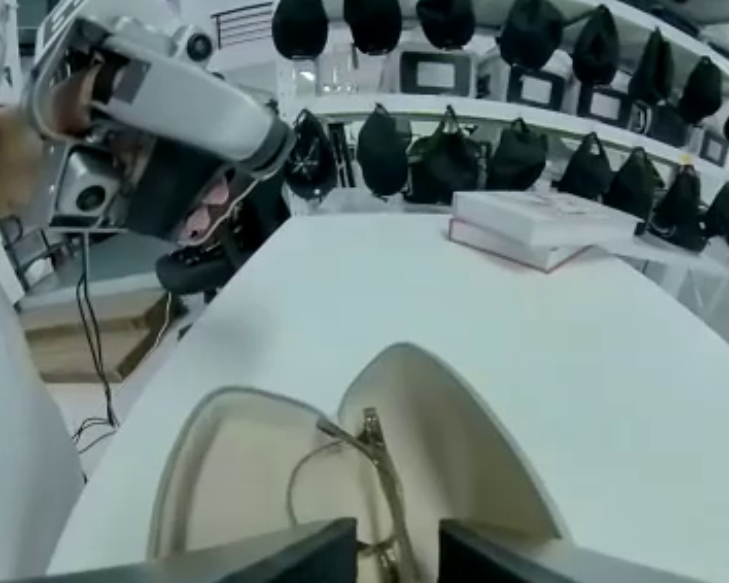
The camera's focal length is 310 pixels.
Input: Does the spot at pixel (157, 359) fall at a range of less than 0.86 m from the camera? Reply YES or NO.
Output: NO.
Input: Does the spot at pixel (375, 159) fall at a range of less than 0.6 m from the camera? Reply YES or NO.
Output: NO.
Input: Does the spot at pixel (361, 151) fall at a range of less than 0.38 m from the camera? Reply YES or NO.
Output: NO.
Input: Does the spot at pixel (666, 285) fall at a range of less than 2.4 m from the camera? Reply YES or NO.
Output: YES.
Input: Does the spot at pixel (349, 322) fall at a range of less than 0.5 m from the camera? Reply YES or NO.
Output: YES.
Input: Does the spot at pixel (180, 151) fall at a range of less than 0.1 m from the camera? Reply YES or NO.
Output: NO.
